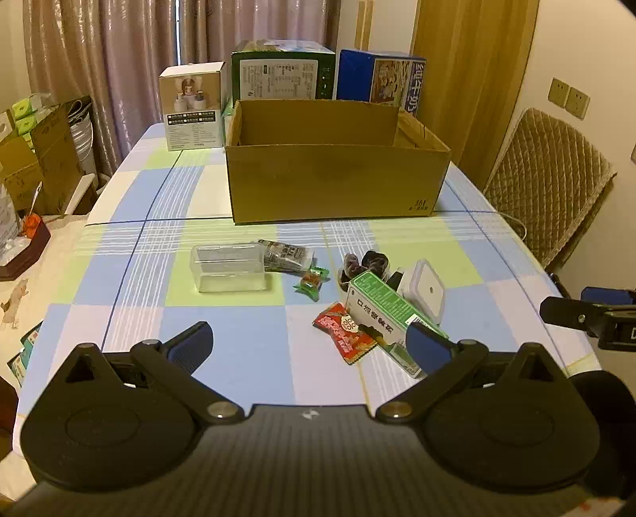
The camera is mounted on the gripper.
Please identify which of the point at column 412, row 340 and the green candy near column 312, row 281 is nearest the camera. -> The nearer one is the point at column 412, row 340.
camera to the white square night light near column 423, row 288 distance pls -> Depth: 31.6 cm.
Estimate the distance from the camera to the red sachet near column 345, row 332. -> Maybe 30.6 cm.
If I'm looking through this camera, how far away is the blue milk carton box near column 378, row 82? -> Roughly 56.0 cm.
Check whether the distance from the camera to the green box near column 282, row 76 is below 24 cm. Yes or no? -> No
What's the distance to the dark snack packet near column 284, row 255 from the camera position? -> Its depth is about 37.2 cm.
distance from camera to the long green carton near column 382, row 314? -> I'd estimate 28.3 cm.
